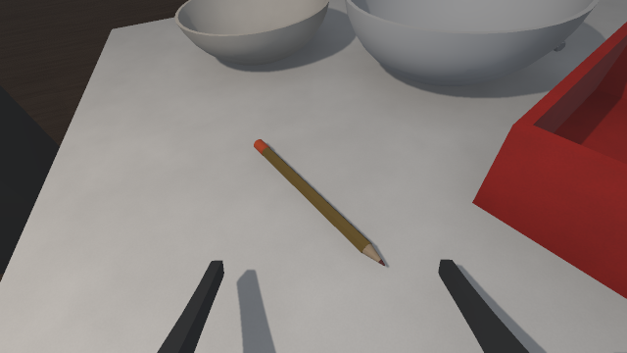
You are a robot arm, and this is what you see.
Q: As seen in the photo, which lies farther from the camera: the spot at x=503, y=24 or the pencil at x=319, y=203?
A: spot at x=503, y=24
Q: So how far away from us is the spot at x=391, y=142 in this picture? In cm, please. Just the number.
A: 21
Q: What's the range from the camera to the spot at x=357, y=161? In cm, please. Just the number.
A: 20
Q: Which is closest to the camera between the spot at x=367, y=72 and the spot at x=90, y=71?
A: spot at x=367, y=72
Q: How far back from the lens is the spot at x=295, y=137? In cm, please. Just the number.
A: 22
